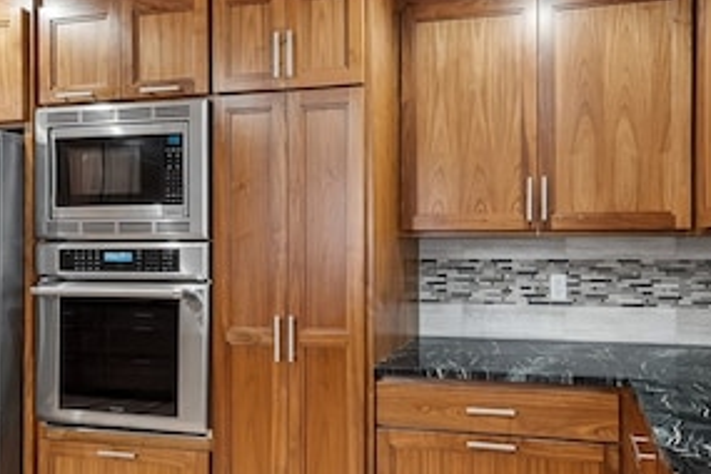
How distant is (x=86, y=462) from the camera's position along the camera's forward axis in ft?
8.22

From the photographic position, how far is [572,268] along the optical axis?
249 centimetres

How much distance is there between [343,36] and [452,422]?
4.50 feet

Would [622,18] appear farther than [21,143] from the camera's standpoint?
No

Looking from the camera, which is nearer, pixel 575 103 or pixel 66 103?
pixel 575 103

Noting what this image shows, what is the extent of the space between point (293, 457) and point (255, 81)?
1336 millimetres

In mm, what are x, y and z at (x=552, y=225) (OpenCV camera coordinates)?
(744, -42, 2178)

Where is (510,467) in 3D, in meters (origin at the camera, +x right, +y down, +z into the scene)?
(0.52, 0.76, 1.95)

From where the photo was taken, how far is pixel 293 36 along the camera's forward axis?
222 cm

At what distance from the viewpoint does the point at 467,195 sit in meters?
2.28

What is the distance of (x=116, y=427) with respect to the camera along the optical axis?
96.5 inches

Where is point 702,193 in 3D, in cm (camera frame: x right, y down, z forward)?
(117, -15, 189)

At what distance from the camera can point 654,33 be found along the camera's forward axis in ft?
6.68

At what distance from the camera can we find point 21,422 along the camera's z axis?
2.58m

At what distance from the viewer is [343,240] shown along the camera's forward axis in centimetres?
216

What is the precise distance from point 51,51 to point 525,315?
214 cm

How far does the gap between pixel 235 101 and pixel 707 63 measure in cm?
162

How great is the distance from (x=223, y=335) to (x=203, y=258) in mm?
286

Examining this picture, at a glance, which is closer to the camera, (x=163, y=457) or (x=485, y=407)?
(x=485, y=407)

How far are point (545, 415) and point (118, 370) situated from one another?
5.13 feet

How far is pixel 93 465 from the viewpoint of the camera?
2494mm
